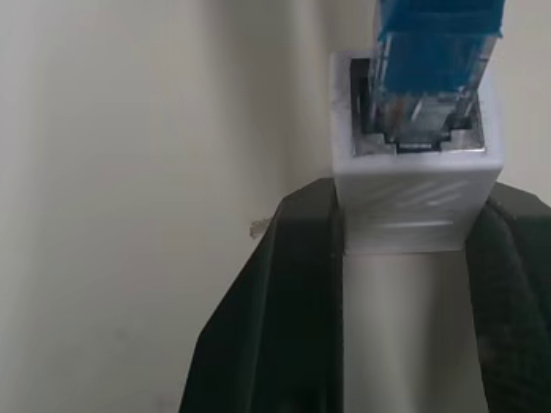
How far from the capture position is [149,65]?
4.60 inches

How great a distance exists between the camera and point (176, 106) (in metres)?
0.113

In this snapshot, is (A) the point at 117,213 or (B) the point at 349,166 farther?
(A) the point at 117,213

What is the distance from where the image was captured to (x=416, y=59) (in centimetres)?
6.5

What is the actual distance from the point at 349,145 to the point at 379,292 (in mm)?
30

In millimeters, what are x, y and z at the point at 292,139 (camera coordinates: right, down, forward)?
(3, -12, 109)

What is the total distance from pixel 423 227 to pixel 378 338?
0.018m

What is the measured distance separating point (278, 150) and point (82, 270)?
0.037 meters

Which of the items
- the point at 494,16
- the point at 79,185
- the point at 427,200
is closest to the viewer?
the point at 494,16

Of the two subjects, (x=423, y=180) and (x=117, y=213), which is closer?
(x=423, y=180)

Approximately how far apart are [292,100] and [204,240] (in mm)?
29

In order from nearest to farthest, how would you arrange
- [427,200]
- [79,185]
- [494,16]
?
1. [494,16]
2. [427,200]
3. [79,185]

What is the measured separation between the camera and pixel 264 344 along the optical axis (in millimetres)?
66

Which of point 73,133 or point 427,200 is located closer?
point 427,200

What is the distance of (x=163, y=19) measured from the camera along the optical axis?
4.76 inches

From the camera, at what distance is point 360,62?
0.262 feet

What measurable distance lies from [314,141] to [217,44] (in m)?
0.028

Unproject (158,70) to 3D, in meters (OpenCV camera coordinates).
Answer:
(-0.021, -0.025, 0.116)

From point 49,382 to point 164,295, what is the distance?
2.0cm

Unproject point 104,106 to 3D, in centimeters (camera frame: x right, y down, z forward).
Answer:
(-3.0, -1.8, 11.4)

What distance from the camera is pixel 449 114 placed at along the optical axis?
0.072m

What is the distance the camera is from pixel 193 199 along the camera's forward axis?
0.107 meters

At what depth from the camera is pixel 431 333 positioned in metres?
0.095
